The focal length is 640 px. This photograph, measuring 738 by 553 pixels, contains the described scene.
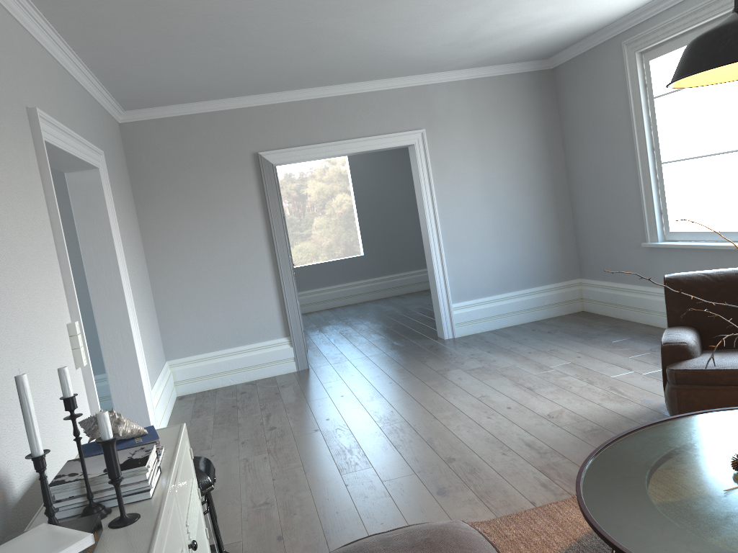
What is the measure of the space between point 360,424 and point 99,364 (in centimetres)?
295

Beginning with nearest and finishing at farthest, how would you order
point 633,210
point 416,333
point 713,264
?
point 713,264 < point 633,210 < point 416,333

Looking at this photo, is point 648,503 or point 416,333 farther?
point 416,333

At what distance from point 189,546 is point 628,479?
55.1 inches

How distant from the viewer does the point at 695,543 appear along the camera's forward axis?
1624mm

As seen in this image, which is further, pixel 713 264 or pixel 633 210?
pixel 633 210

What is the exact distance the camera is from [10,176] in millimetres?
2605

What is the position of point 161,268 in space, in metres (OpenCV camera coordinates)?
(-1.99, -0.03, 6.12)

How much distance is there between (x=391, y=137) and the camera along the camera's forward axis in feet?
21.3

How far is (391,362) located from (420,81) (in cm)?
287

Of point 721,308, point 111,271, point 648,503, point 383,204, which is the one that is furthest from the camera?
point 383,204

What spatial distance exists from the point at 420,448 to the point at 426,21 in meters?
2.98

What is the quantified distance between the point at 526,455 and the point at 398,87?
13.8 ft

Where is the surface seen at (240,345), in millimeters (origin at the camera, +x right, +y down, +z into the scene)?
(-1272, 729, 6320)

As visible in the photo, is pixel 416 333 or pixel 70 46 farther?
pixel 416 333

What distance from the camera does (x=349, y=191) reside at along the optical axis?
1291cm

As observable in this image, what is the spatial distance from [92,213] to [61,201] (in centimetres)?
166

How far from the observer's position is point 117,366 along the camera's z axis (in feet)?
15.1

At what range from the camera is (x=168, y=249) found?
20.1 ft

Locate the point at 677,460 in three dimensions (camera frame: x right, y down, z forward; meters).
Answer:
(1.01, 0.62, 2.09)

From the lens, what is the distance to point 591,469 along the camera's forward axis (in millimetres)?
2135

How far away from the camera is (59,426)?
264 centimetres

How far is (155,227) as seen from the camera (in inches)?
240
